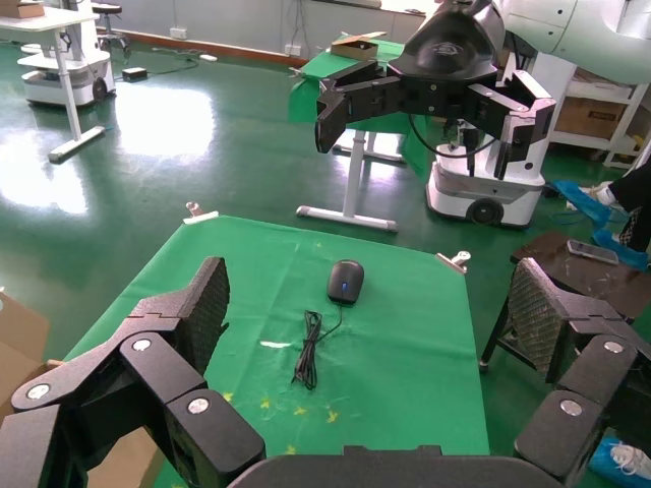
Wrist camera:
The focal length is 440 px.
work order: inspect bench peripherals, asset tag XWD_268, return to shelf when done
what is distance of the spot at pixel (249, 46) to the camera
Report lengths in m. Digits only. 4.8
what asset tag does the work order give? asset tag XWD_268
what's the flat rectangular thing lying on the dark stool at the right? looks like a phone
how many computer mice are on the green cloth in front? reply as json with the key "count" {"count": 1}
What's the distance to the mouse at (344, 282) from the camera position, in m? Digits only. 0.8
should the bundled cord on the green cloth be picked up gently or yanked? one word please gently
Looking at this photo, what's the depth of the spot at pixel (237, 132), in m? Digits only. 3.3
